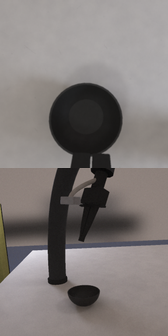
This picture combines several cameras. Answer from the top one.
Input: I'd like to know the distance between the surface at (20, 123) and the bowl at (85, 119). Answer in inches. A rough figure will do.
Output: 5
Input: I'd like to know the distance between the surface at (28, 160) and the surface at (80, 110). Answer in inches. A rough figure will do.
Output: 5
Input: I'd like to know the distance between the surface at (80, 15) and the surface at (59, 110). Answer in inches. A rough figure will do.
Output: 7
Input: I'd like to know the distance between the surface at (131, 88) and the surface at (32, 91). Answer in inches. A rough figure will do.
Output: 7
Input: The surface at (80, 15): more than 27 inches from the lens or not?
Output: no
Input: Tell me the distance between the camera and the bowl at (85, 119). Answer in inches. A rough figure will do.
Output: 13
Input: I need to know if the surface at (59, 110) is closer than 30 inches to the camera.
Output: yes
